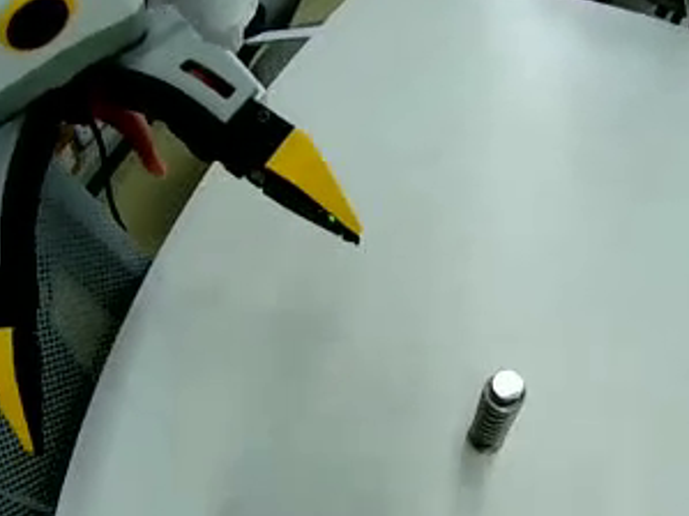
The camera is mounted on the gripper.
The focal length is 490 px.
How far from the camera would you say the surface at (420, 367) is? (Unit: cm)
23.1 cm.

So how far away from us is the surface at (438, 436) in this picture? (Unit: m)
0.207 m.

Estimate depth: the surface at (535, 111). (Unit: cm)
36.5 cm.

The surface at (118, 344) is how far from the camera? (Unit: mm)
261 mm.

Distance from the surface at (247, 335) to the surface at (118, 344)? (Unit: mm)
83 mm.

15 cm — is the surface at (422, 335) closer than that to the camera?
No.

